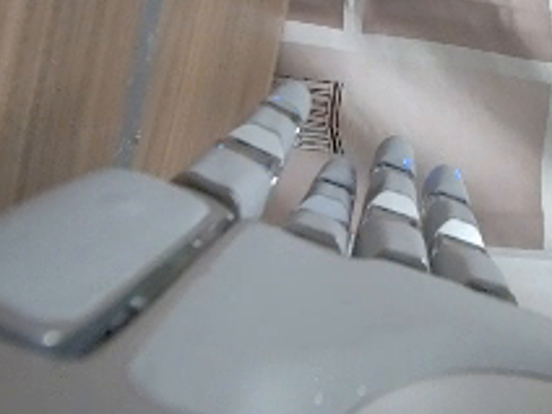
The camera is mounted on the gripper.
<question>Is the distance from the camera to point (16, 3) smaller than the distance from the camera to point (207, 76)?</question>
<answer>yes</answer>
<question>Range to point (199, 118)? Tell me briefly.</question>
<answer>Maybe 377 mm.</answer>
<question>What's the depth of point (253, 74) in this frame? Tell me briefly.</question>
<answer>Somewhere near 471 mm.</answer>
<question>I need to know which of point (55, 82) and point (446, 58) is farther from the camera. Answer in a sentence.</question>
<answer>Point (446, 58) sits farther back.</answer>
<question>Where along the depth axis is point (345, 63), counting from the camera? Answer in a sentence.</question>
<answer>Point (345, 63) sits about 521 mm away.</answer>
